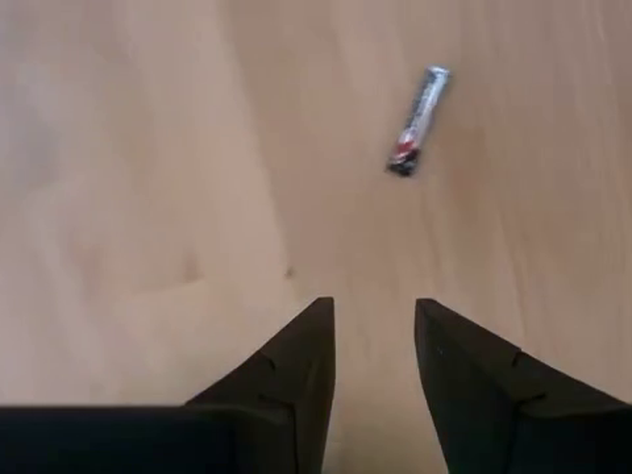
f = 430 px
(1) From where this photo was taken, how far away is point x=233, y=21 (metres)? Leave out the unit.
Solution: 0.187
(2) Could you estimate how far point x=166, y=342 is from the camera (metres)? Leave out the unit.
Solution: 0.231
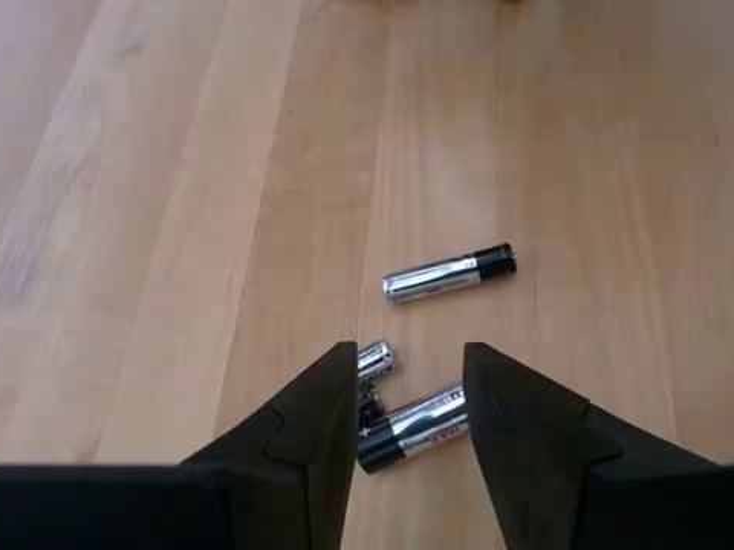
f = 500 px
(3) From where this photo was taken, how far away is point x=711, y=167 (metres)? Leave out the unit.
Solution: 0.155
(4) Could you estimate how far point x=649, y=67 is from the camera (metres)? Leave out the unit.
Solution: 0.176
